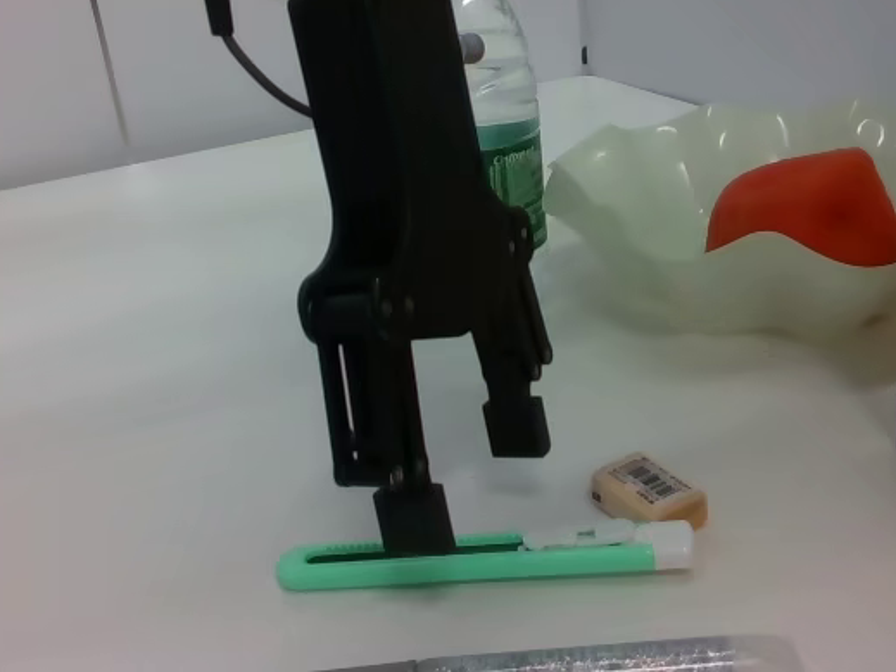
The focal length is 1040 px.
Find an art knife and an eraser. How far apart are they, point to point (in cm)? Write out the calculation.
Art knife: at (480, 558), depth ≈ 32.0 cm
Eraser: at (648, 488), depth ≈ 33.6 cm
Difference across the image ≈ 5.7 cm
Depth difference = 33.6 − 32.0 = 1.6 cm
Distance = √(difference across the image² + depth difference²) = √(5.7² + 1.6²) = 5.9 cm
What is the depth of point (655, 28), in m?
0.844
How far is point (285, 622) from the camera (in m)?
0.313
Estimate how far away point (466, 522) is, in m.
0.349
